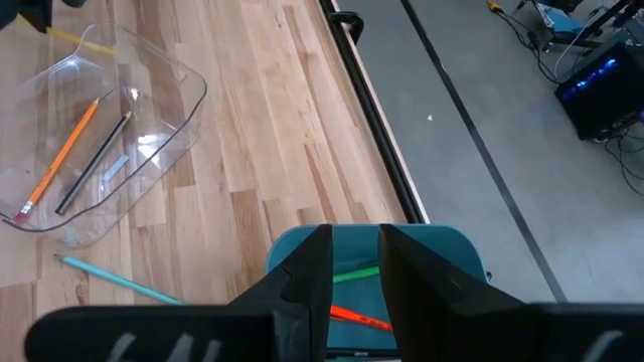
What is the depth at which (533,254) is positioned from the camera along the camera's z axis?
184.5 cm

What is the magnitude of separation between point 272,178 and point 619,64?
9.411 feet

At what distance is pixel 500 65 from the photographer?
2.595 meters

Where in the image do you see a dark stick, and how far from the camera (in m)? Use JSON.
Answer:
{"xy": [96, 164], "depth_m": 0.437}

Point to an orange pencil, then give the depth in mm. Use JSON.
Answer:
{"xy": [58, 160], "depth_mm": 424}

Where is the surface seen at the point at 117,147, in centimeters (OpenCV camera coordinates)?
(-29.8, -4.9, 45.6)

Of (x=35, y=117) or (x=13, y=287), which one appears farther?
(x=35, y=117)

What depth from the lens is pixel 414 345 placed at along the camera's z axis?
75 millimetres

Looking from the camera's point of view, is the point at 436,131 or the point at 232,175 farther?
the point at 436,131

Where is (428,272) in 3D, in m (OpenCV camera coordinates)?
(0.022, 0.020, 0.072)

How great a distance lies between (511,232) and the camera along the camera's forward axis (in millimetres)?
1867

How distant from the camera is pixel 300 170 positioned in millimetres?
538

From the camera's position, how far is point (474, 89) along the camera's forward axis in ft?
7.687

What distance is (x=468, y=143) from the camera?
2.079 metres

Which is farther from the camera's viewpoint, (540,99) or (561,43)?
(561,43)

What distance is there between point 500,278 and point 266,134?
1.646 meters

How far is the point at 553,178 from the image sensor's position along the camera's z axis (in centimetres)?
219.8

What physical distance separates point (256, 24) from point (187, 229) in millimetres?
435

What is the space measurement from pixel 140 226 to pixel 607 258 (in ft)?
8.515
